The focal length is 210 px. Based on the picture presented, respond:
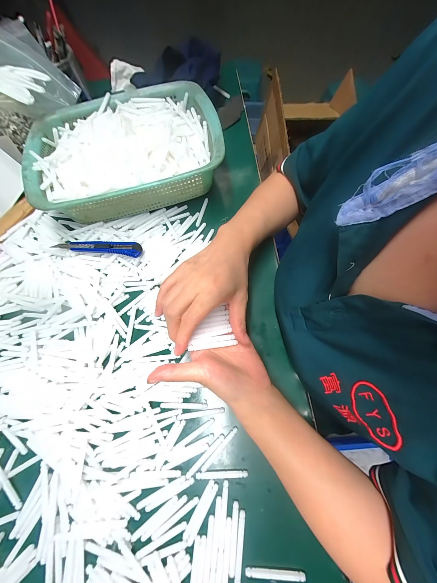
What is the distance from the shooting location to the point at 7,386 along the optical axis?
10.70 inches

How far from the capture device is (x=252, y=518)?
0.745ft

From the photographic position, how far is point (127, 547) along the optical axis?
0.727 feet

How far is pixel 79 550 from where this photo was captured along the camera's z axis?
220mm

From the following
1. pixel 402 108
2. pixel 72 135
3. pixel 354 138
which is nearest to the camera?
pixel 402 108

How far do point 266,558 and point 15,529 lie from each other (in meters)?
0.269

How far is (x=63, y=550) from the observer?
0.719ft

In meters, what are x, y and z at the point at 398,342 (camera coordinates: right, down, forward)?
(0.136, 0.038, 0.159)

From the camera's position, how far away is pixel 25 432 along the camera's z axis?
0.834ft

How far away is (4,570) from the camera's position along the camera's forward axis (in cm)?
21.5

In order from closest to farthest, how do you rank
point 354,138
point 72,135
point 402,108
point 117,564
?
point 402,108
point 354,138
point 117,564
point 72,135

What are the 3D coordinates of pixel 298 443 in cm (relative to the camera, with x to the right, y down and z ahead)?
(7.6, 14.6, 20.3)

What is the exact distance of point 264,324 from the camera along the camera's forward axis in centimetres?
29.9

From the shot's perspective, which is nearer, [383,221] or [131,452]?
[383,221]

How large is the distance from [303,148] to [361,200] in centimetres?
17.0

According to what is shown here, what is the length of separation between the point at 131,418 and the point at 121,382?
0.146ft

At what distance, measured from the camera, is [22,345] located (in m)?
0.290

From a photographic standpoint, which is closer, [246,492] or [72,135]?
[246,492]

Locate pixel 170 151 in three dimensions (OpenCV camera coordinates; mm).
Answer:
(-74, -216, 326)

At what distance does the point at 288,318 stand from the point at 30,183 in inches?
15.40

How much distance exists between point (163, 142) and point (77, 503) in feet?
1.545

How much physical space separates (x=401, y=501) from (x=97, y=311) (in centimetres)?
38.1

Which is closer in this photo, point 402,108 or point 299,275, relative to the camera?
point 402,108
